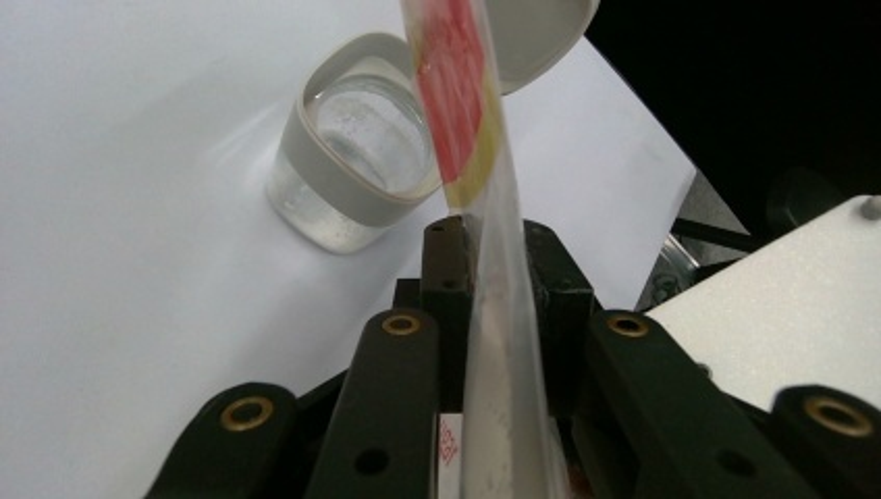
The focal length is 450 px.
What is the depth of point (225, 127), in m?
0.27
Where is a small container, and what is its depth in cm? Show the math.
Position in the image: (356, 173)
Edge pixels: (306, 85), (410, 209)
Span in the image = √((410 - 306)² + (209 - 85)²) = 162 px
Real span ≈ 6.8 cm
Depth = focal length · real span / span in the image = 450 · 6.8 / 162 = 18.9 cm
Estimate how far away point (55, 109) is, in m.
0.23
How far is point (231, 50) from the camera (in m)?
0.28
